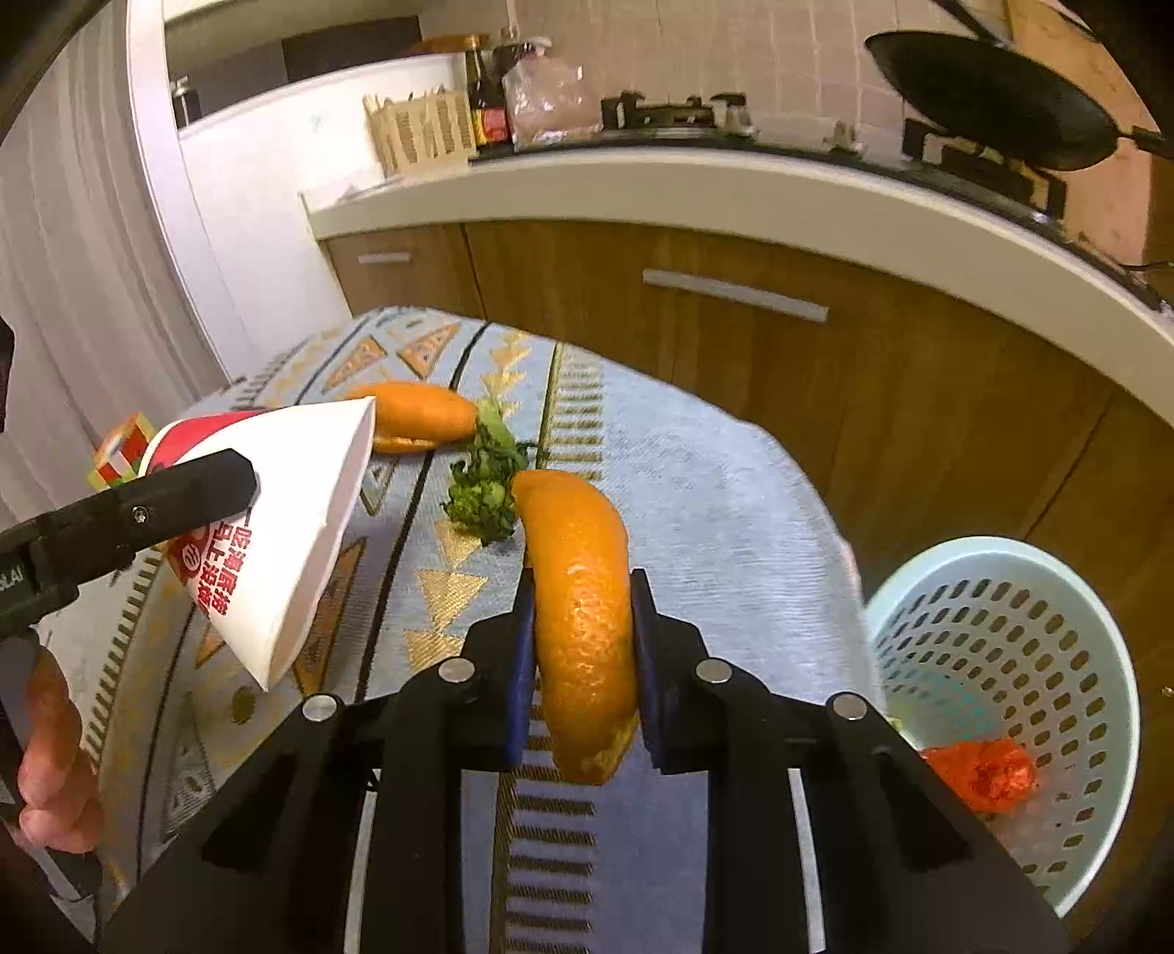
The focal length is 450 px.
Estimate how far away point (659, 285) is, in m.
0.334
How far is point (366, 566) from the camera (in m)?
0.180
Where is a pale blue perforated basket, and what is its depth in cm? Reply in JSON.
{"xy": [954, 547], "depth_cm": 20.3}
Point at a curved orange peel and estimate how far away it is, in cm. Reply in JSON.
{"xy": [580, 646], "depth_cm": 8.9}
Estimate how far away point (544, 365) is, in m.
0.263
